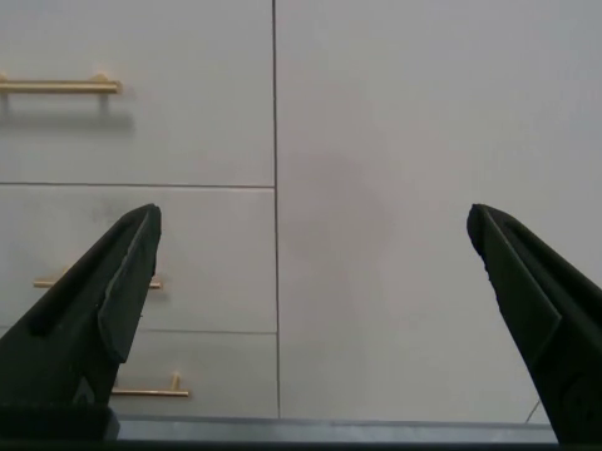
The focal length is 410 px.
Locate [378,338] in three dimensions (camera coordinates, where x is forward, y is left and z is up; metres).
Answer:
(0.560, -0.104, -0.155)

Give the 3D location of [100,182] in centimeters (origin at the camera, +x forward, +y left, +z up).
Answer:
(41.0, 20.5, 4.4)

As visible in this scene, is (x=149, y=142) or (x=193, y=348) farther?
(x=193, y=348)

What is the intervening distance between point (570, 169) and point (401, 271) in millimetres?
200

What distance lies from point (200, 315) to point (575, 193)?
1.488ft

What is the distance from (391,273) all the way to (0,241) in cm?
45.8

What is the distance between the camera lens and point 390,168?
1.330 feet

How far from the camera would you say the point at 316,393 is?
0.640 m

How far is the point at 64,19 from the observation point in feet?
1.043

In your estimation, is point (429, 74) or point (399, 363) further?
point (399, 363)

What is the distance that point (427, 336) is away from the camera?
0.560 m

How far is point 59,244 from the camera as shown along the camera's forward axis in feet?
1.505

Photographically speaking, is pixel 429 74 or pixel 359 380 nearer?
pixel 429 74

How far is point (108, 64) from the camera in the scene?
13.38 inches

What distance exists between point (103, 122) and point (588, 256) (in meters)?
0.549

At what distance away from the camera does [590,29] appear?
13.20 inches

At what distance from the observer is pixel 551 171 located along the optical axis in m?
0.415
